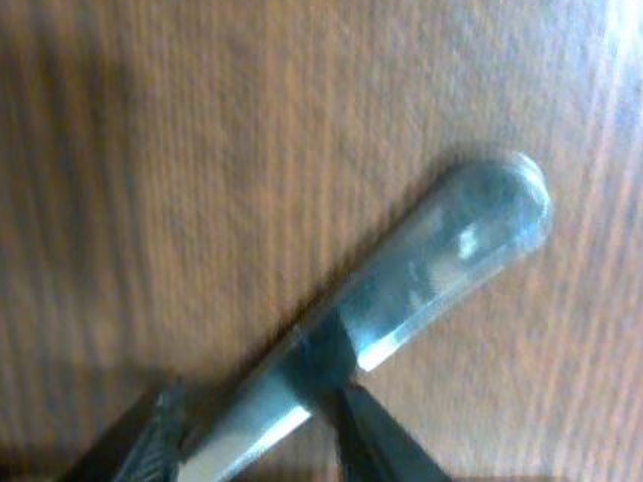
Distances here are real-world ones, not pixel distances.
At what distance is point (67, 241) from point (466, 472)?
0.092m

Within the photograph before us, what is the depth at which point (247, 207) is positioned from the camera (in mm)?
86

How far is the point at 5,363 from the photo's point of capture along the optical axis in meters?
0.096

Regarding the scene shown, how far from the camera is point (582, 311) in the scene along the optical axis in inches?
3.68

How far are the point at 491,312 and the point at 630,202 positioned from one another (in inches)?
1.12

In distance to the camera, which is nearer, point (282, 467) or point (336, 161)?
point (336, 161)

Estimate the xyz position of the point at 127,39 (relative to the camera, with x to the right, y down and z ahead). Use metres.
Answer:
(-0.032, -0.034, 0.077)

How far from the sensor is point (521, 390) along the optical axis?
9.8 centimetres

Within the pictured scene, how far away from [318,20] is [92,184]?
4.9 cm

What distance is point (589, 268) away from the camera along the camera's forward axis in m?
0.091

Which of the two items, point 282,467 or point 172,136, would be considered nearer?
point 172,136

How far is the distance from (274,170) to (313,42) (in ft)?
0.071

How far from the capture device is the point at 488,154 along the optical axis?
0.084 m

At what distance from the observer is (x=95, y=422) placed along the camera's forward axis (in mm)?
101

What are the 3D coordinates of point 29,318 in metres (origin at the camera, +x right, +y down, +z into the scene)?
(-0.060, 0.016, 0.093)

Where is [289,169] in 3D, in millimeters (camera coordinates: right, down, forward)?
(-6, -12, 84)

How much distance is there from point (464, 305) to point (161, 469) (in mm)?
60

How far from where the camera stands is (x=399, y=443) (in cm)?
7.1

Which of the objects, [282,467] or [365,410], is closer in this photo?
[365,410]

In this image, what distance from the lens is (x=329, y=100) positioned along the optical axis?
0.081 m

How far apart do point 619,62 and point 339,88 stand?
4.2cm
